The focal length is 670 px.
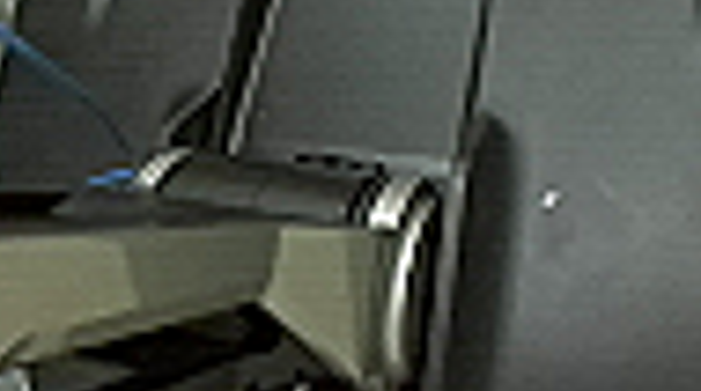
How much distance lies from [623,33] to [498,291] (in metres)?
0.178

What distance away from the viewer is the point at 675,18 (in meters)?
0.386

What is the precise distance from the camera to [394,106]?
0.463 metres

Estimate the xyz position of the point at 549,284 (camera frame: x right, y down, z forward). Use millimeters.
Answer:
(118, 52, 389)

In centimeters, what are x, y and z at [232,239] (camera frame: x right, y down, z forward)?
(-4.1, 1.5, 24.2)

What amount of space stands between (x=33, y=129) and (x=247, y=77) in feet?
0.612

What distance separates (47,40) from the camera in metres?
0.562

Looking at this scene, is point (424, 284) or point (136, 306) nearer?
point (136, 306)

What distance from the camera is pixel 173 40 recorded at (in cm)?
51.4

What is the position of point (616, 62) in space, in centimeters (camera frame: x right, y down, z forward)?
(16.5, -8.2, 39.5)

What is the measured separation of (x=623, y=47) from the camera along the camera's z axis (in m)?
0.394

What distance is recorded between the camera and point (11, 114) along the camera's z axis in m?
0.570

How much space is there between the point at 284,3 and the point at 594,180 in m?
0.276

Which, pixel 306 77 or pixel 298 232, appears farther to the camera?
pixel 306 77

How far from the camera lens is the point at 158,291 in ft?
0.681

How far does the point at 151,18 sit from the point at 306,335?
333 mm

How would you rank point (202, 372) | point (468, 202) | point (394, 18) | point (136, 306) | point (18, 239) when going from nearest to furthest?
point (18, 239)
point (136, 306)
point (202, 372)
point (468, 202)
point (394, 18)

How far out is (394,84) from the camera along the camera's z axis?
1.537 ft

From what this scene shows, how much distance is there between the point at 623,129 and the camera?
38.9 cm

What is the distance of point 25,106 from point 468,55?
36.3cm

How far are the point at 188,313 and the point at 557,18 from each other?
0.301 meters

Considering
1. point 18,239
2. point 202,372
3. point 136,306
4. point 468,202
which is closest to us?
point 18,239

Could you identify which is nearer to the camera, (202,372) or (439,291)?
(202,372)
